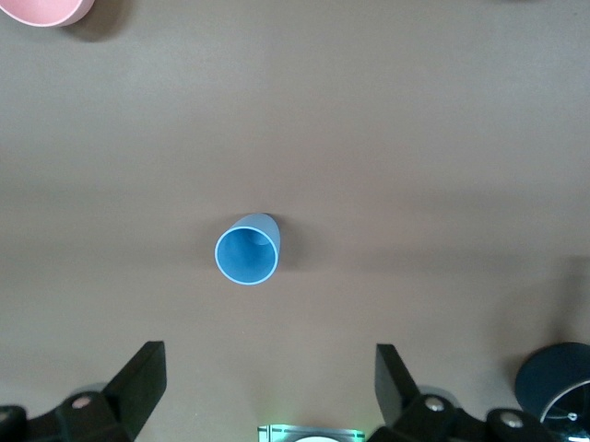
Relative to the hand, does the sky-blue cup at (246, 250) fall on the left or right? Tell me briefly.
Going by the photo, left.

What is the depth gap between the gripper fingertips and the sky-blue cup at (246, 250), along the approach direction only (cm)? Tell me briefly.
Approx. 35.3 cm.

